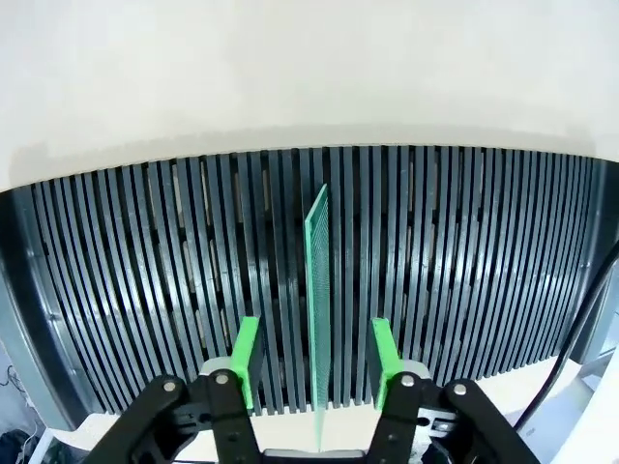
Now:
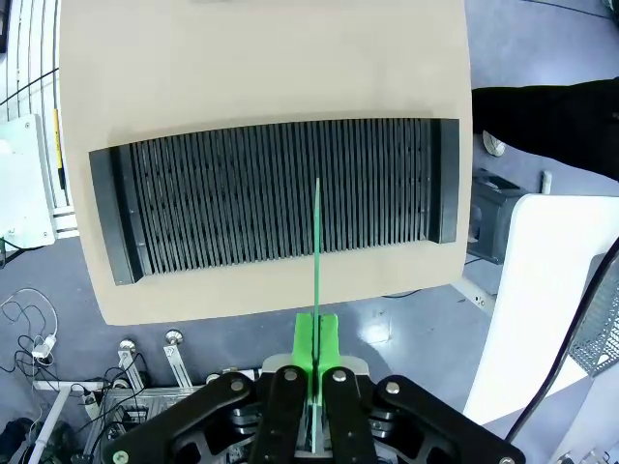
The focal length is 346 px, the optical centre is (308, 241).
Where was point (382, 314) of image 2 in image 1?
hidden
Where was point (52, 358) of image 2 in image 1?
hidden
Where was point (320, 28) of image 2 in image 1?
out of view
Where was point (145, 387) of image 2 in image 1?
hidden
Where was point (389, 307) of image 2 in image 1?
hidden
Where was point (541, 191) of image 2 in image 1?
hidden
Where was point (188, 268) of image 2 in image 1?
hidden
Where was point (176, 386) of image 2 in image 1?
hidden
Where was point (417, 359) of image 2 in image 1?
hidden
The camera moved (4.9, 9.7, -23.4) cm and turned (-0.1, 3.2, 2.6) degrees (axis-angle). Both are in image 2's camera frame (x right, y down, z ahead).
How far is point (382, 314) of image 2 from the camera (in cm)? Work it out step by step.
Same point in image 1: hidden, so can't triangulate
Estimated depth ≈ 169.1 cm
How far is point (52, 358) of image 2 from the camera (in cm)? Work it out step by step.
Same point in image 1: hidden, so can't triangulate
Estimated depth ≈ 140.8 cm
